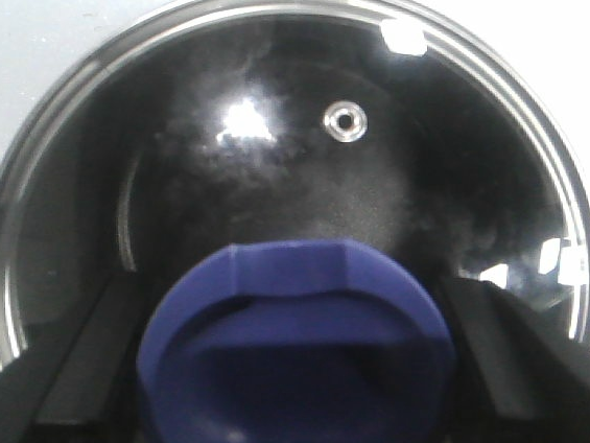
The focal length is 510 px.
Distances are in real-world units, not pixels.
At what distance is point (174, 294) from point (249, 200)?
0.444 feet

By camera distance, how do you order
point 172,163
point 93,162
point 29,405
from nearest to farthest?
point 29,405 → point 93,162 → point 172,163

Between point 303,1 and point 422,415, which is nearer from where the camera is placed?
point 422,415

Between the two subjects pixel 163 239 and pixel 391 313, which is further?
pixel 163 239

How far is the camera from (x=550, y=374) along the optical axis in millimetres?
79

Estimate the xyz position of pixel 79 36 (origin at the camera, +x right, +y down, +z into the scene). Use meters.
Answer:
(-0.089, -0.077, 0.211)

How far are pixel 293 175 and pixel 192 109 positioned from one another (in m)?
0.051

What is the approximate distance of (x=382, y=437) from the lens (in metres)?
0.093

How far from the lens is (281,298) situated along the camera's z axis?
88 millimetres

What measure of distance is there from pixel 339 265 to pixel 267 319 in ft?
0.051

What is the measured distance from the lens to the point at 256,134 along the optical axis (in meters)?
0.214

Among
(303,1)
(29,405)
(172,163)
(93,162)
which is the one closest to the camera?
(29,405)

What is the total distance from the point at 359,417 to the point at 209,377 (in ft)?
0.089

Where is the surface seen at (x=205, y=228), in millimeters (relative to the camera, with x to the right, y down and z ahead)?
(-39, 3, 225)

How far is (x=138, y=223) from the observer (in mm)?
224

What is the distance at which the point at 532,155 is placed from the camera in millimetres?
137

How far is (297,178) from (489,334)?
14.0cm

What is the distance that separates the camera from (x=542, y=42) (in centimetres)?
21.6

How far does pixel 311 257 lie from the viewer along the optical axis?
86 millimetres

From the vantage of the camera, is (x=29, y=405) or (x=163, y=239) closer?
(x=29, y=405)

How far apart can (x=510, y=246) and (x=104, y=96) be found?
5.25 inches

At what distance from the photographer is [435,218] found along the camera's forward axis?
0.224m

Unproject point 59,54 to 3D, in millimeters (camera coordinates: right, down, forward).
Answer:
(-99, -70, 213)
